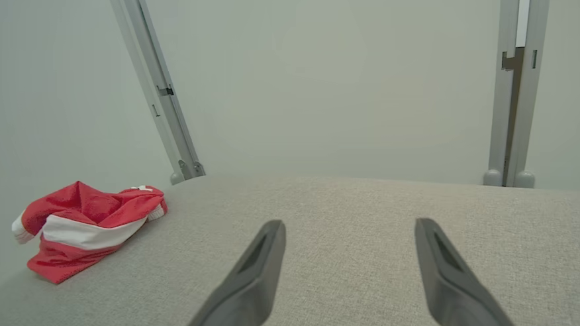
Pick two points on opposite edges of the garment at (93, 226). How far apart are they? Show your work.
Actual size ≈ 10.2 cm
Endpoints: (70, 184), (108, 253)
Size in pixels = √((108 − 70)² + (253 − 184)²) = 79 px
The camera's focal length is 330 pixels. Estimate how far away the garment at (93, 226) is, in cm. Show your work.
Depth = focal length × actual size / size in pixels = 330 × 10.2 / 79 = 42.6 cm
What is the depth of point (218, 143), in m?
1.120
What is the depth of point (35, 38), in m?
0.701
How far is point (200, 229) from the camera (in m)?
0.435
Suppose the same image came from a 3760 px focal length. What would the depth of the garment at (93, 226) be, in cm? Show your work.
Depth = focal length × actual size / size in pixels = 3760 × 10.2 / 79 = 485.5 cm
